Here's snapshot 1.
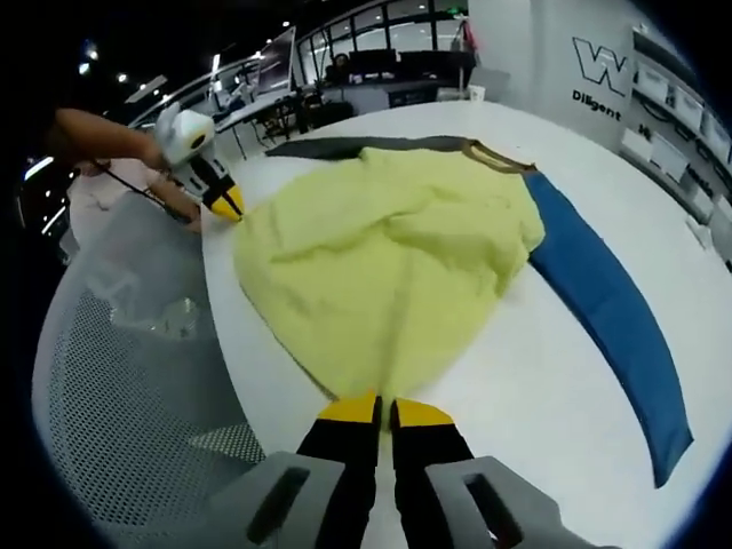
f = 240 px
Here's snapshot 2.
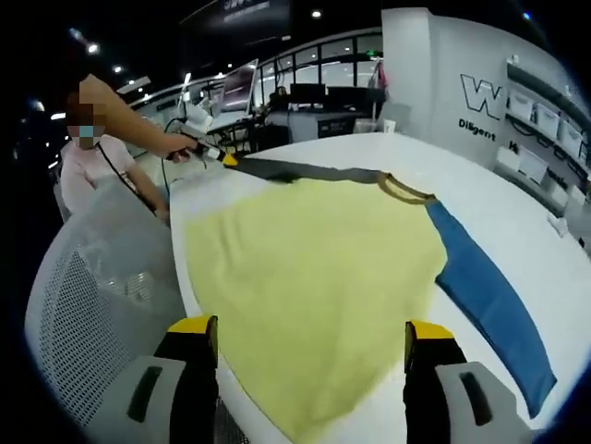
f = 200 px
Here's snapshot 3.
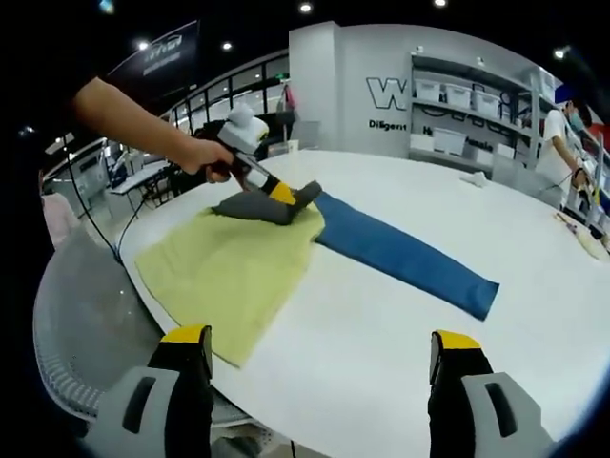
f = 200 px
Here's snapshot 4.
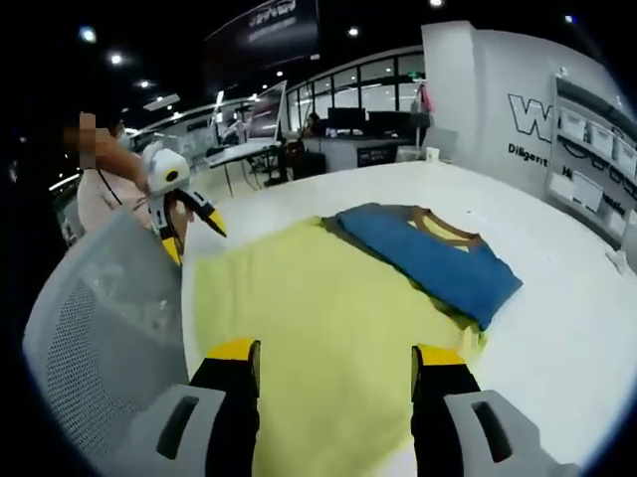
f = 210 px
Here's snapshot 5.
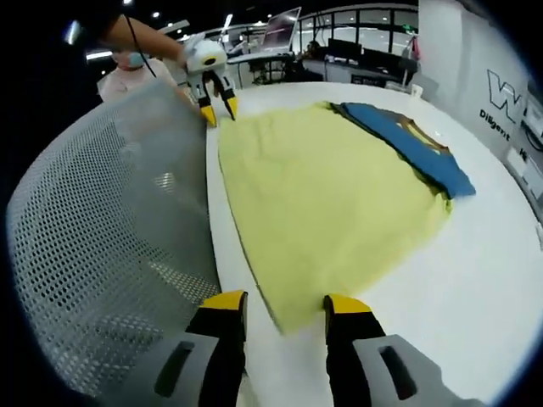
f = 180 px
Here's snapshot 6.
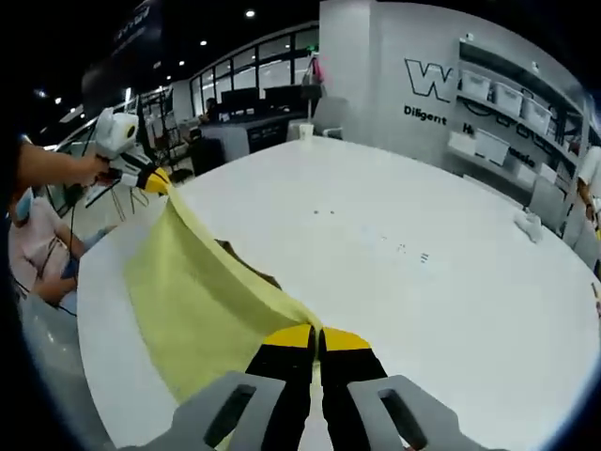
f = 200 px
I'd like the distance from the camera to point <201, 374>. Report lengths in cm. 14.5 cm or so.
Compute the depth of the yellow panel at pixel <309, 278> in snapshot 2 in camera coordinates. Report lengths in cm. The depth is 22.1 cm.
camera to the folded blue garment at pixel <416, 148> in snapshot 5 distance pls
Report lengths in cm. I'd estimate 24.3 cm.
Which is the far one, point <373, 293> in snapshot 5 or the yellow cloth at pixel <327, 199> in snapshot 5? That would be the yellow cloth at pixel <327, 199> in snapshot 5.
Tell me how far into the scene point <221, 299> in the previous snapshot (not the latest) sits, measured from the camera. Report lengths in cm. 9.6 cm or so.
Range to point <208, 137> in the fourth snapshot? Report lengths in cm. 448.8 cm or so.
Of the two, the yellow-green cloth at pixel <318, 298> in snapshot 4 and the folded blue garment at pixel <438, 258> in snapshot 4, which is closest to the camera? That would be the yellow-green cloth.
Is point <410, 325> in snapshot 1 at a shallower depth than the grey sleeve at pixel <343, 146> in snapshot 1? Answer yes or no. Yes.
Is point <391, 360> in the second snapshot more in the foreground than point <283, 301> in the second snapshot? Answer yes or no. Yes.
